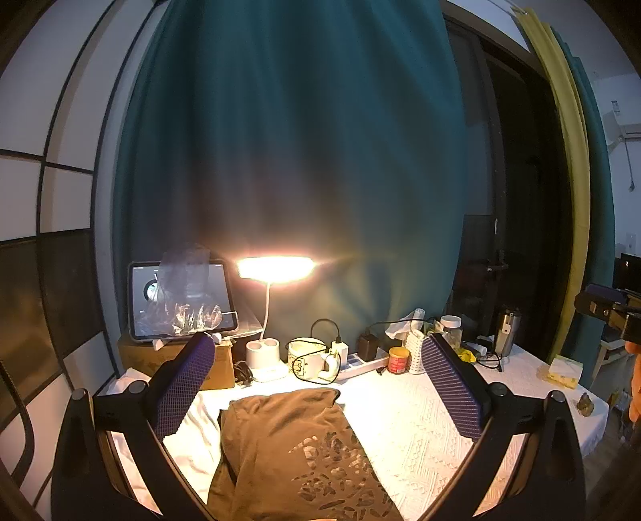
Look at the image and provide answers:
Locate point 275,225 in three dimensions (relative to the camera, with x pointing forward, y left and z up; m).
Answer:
(0.556, 0.099, 0.092)

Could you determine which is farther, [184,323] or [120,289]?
[120,289]

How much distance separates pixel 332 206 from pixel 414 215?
19.7 centimetres

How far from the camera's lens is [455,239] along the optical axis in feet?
1.861

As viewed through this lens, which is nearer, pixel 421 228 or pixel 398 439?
pixel 398 439

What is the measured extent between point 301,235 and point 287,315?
0.704 ft

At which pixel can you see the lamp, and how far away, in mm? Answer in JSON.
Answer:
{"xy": [275, 269], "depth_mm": 478}

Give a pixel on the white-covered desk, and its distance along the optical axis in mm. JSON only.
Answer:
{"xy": [405, 417], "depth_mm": 434}

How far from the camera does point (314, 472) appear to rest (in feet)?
0.932

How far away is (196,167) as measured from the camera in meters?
0.509

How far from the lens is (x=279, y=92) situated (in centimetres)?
48.0

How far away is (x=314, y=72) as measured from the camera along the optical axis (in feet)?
1.502

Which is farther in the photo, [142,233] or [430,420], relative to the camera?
[142,233]

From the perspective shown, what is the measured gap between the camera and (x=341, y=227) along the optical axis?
55.5cm

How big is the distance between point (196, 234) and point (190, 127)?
273 millimetres

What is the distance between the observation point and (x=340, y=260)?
1.899ft

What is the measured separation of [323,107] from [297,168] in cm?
16.2

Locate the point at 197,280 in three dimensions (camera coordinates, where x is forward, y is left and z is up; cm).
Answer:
(47.6, 25.5, -3.2)

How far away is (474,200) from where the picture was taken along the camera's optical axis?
28.39 inches
